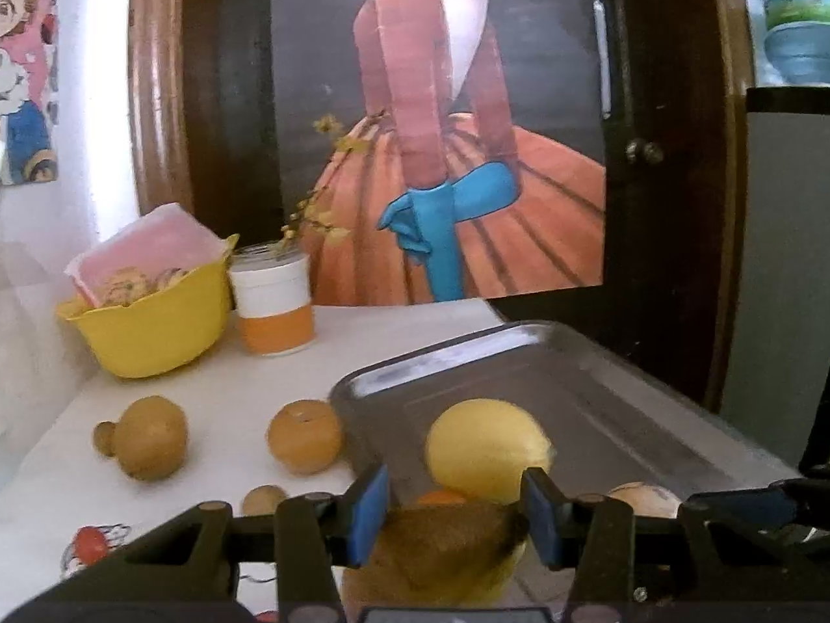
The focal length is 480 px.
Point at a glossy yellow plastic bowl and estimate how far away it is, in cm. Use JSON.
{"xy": [152, 336], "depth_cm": 39.4}
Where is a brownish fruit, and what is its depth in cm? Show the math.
Pixel: (304, 436)
Edges: (293, 402), (317, 472)
Size in pixels = √((317 − 293)² + (472 − 402)²) = 74 px
Physical size ≈ 4.6 cm
Depth = focal length × physical size ÷ size in pixels = 480 × 4.6 ÷ 74 = 29.8 cm
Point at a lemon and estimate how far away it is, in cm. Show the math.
Pixel: (481, 445)
Edges: (428, 435), (551, 463)
Size in pixels = √((551 − 428)² + (463 − 435)²) = 126 px
Physical size ≈ 6.4 cm
Depth = focal length × physical size ÷ size in pixels = 480 × 6.4 ÷ 126 = 24.4 cm
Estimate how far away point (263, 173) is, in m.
0.721
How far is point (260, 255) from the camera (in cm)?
43.9
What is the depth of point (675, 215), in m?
0.852
